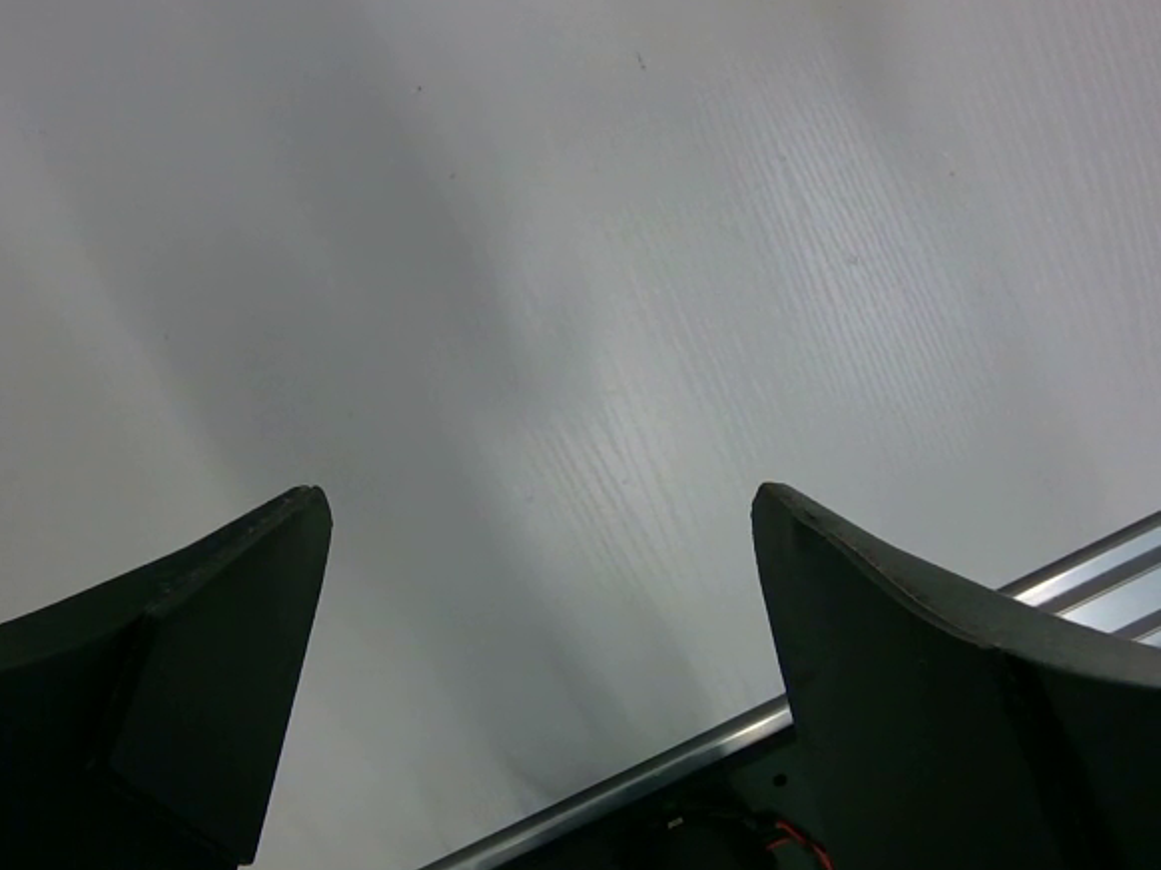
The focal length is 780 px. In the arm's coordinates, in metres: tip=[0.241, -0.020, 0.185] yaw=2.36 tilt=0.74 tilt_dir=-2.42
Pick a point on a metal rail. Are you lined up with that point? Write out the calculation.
Metal rail: at (1082, 565)
Where the gripper would land, going straight down: (520, 398)
Offset right in the picture ~ 0.252 m
Offset up in the picture ~ -0.082 m
Picture right, in the arm's axes = (cos(yaw), sin(yaw)) = (cos(2.36), sin(2.36)) = (-0.710, 0.704)
Picture up, in the arm's axes = (-sin(yaw), cos(yaw)) = (-0.704, -0.710)
Move = offset right * picture right + offset up * picture up = 0.252 * (-0.710, 0.704) + (-0.082) * (-0.704, -0.710) = (-0.121, 0.236) m
Target = tip + move = (0.241, -0.020) + (-0.121, 0.236) = (0.120, 0.216) m
Distance to move = sqrt((-0.121)**2 + 0.236**2) = 0.265 m
Lined up (within 0.02 m)? 0.265 >= 0.02, so no
